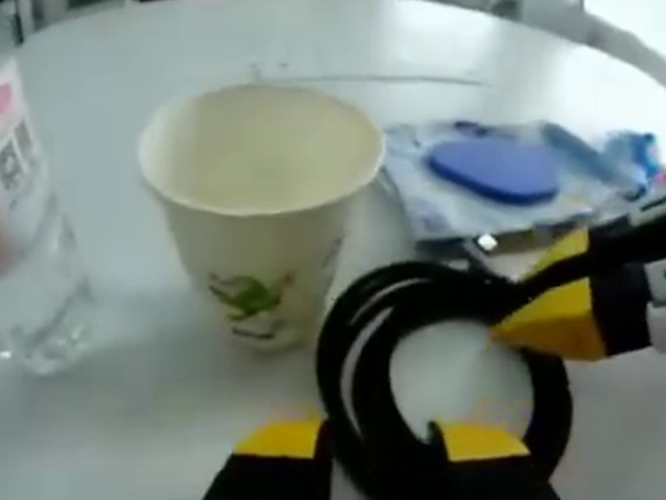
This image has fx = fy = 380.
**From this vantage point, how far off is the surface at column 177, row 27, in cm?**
45.8 centimetres

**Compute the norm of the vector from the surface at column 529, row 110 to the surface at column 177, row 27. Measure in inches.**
19.6 inches

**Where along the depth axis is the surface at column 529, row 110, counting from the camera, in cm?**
35.7 centimetres

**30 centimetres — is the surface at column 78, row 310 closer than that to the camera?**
Yep

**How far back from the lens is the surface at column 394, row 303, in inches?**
5.8 inches

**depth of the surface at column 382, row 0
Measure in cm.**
74.4 centimetres

